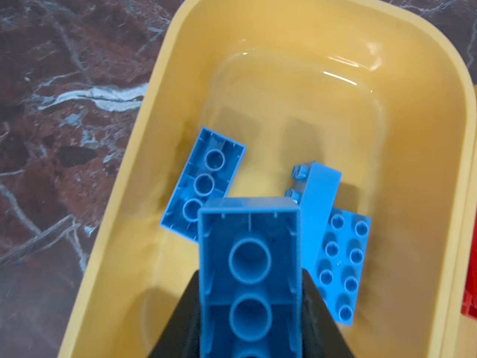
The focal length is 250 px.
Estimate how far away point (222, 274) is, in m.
0.07
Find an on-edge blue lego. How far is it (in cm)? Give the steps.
Location: (234, 282)
Endpoints: (199, 283), (301, 282)
Apparent span = √((301 − 199)² + (283 − 282)²) = 102 px
Actual span ≈ 2.9 cm
Distance = focal length × actual span ÷ apparent span = 250 × 2.9 ÷ 102 = 7.1 cm
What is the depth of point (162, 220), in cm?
15.5
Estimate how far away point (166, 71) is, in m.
0.13
